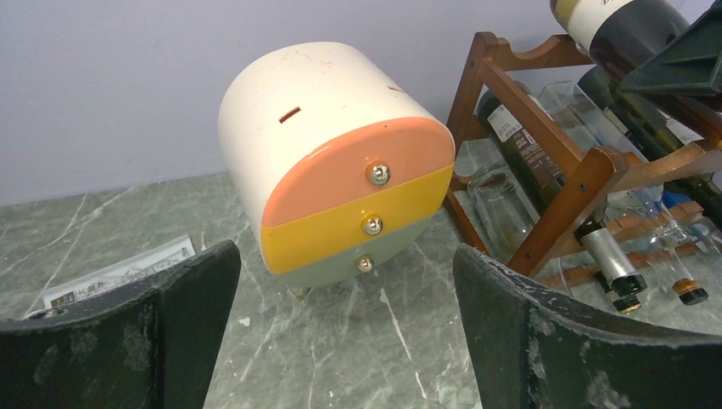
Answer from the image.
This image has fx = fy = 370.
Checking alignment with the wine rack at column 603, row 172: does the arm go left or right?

The lateral correction needed for the wine rack at column 603, row 172 is to the right.

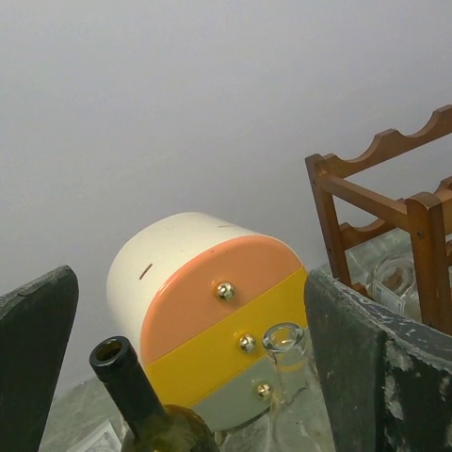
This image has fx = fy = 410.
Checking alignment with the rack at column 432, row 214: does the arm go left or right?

The lateral correction needed for the rack at column 432, row 214 is to the right.

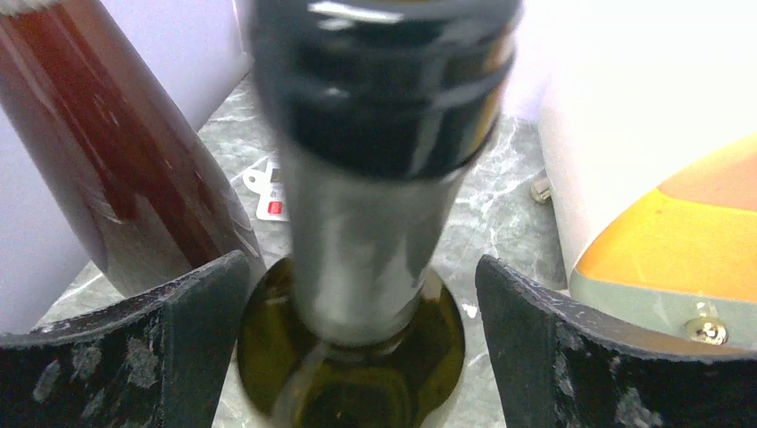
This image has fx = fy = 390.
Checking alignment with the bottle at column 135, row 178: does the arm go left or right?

The lateral correction needed for the bottle at column 135, row 178 is to the left.

